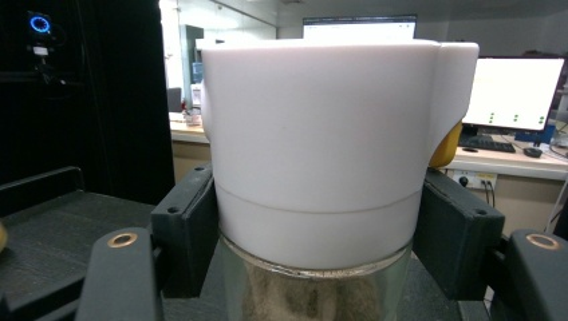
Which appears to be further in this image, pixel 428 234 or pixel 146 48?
pixel 146 48

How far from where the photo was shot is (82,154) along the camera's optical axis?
1286 millimetres

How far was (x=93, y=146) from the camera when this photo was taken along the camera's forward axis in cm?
126.1

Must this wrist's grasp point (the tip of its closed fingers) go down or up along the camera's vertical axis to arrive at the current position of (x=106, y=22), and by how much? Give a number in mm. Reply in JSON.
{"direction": "up", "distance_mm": 551}

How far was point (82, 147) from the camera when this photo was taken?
50.25 inches

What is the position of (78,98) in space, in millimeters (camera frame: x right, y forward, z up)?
(-857, 1208, 261)

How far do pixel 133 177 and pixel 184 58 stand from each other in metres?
4.04

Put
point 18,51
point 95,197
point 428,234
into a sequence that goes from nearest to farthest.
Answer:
point 428,234
point 95,197
point 18,51

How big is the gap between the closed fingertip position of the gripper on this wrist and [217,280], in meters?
0.12

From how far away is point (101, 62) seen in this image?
1.18m

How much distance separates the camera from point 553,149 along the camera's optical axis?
1367 mm

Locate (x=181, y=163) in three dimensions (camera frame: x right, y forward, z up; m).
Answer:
(-0.613, 1.753, -0.020)

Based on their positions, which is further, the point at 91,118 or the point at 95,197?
the point at 91,118

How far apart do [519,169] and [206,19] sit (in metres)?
5.01

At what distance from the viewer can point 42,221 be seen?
0.26 m

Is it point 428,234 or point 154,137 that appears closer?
point 428,234

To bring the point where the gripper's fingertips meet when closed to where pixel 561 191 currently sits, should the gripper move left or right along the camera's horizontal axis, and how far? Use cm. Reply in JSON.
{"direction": "right", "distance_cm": 107.2}

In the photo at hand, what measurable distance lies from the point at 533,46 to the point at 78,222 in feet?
16.36

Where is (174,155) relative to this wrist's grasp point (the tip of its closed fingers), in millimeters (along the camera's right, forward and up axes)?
(-659, 1631, 35)

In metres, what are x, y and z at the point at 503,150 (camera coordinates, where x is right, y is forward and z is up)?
(0.971, 1.279, 0.045)

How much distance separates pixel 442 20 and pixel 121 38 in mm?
4898

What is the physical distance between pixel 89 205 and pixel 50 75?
43.60 inches

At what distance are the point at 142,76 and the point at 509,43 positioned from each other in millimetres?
4702

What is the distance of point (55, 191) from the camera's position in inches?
11.87

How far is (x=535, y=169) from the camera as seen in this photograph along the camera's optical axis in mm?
1121

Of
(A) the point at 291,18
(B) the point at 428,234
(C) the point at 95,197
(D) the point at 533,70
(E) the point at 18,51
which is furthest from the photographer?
(A) the point at 291,18

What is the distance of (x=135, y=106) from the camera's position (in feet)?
4.01
